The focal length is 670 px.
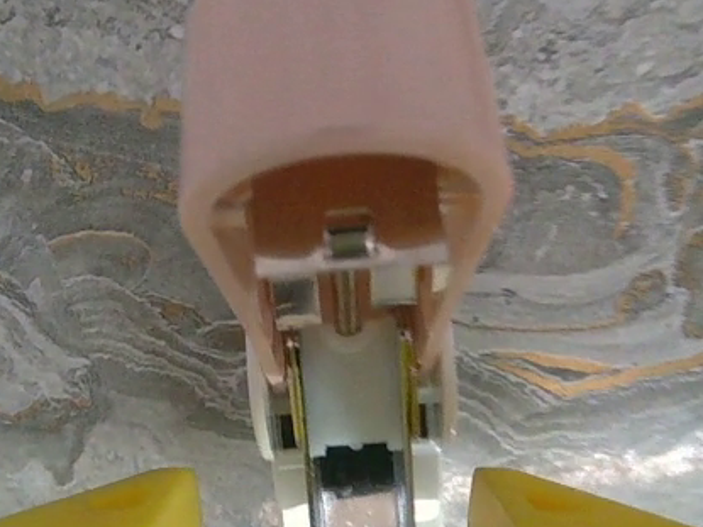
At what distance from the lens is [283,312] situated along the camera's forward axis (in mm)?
84

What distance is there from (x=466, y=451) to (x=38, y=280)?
0.255 feet

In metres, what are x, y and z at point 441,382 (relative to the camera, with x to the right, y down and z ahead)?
(0.011, 0.015, 0.086)

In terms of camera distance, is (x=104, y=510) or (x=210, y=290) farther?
(x=210, y=290)

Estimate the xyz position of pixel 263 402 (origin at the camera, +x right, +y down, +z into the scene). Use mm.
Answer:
(-12, 19, 91)

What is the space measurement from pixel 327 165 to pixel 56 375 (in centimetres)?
8.6

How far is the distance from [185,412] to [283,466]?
0.084 feet

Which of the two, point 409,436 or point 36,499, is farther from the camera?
point 36,499

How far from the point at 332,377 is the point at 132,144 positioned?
0.159 ft

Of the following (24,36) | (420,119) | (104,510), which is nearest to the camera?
(420,119)

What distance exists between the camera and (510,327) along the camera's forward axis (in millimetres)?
112

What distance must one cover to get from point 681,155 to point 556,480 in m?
0.06

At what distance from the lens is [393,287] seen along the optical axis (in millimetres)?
84

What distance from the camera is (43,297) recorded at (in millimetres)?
108

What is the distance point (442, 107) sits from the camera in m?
0.04

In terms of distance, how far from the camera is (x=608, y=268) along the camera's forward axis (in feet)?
0.36

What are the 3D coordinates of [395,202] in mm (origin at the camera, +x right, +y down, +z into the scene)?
(3, -4, 44)

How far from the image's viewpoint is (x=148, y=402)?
112mm

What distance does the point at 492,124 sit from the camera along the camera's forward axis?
0.04 meters

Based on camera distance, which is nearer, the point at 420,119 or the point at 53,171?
the point at 420,119

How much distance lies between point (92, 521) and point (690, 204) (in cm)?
9.9

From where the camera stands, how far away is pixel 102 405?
0.366ft

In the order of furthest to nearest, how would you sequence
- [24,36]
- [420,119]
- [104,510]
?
[24,36]
[104,510]
[420,119]
